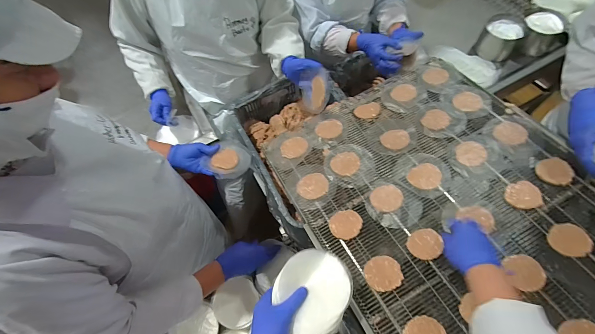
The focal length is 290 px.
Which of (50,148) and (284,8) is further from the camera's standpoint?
(284,8)

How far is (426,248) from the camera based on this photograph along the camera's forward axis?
23.35 inches

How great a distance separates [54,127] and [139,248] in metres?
0.251

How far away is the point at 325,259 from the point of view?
1.743ft

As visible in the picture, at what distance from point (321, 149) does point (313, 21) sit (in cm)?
47.1

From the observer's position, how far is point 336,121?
0.797m

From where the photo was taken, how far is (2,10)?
0.930 feet

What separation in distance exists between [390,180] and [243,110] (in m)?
0.617

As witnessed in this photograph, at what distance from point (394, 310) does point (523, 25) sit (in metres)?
1.169

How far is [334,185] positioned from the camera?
693mm

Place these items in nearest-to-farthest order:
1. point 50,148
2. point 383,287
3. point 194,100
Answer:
point 50,148 → point 383,287 → point 194,100

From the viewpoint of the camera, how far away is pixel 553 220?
0.592m

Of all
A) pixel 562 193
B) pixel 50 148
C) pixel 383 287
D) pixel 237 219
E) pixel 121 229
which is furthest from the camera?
pixel 237 219

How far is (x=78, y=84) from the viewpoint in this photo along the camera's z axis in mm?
1208

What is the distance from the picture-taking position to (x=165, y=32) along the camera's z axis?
86.5 centimetres

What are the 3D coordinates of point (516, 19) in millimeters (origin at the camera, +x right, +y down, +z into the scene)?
(834, -561, 1108)

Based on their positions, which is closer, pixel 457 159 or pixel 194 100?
pixel 457 159

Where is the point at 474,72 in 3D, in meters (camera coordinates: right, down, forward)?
(0.663, -0.355, 1.090)

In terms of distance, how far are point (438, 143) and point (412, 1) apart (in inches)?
43.21

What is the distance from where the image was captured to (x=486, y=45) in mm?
1129

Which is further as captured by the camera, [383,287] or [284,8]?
[284,8]

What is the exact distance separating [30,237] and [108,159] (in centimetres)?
16.4

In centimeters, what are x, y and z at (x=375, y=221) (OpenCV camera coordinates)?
(17.2, 12.0, 63.9)
